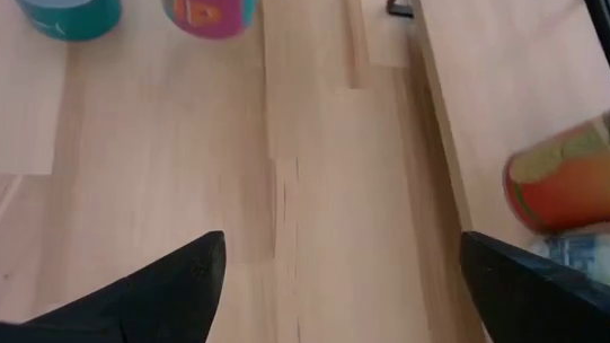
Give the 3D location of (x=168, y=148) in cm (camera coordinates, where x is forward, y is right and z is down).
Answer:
(25.3, -9.3, -1.6)

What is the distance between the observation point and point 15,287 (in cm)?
20.5

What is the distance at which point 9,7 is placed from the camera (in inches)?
10.09

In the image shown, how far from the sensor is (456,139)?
26.5cm

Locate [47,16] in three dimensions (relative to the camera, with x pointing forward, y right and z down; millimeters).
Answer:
(239, -164, -99)

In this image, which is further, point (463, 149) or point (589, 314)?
point (463, 149)

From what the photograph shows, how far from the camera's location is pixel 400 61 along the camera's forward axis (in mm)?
333

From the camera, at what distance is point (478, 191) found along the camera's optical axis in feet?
0.846

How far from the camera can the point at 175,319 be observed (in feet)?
0.239

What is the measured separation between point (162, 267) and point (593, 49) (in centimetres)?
43.0

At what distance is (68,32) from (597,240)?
35.4cm

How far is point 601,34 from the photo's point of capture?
0.412 metres

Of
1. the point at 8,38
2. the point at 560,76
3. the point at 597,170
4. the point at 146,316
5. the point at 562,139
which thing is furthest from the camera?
the point at 560,76

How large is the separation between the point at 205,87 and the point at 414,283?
21.3cm

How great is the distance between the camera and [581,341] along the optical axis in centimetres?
6.7

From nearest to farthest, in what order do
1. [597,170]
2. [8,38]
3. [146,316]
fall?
[146,316] < [597,170] < [8,38]

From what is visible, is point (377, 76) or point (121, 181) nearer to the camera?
point (121, 181)

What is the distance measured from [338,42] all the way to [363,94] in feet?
0.173

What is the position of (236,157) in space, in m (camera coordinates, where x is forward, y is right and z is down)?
(0.264, -0.049, -0.010)

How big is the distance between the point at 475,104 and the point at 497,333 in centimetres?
22.6

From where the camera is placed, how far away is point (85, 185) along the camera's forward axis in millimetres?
232

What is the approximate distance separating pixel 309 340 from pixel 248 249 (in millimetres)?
71

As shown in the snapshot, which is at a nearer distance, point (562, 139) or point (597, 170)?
point (597, 170)
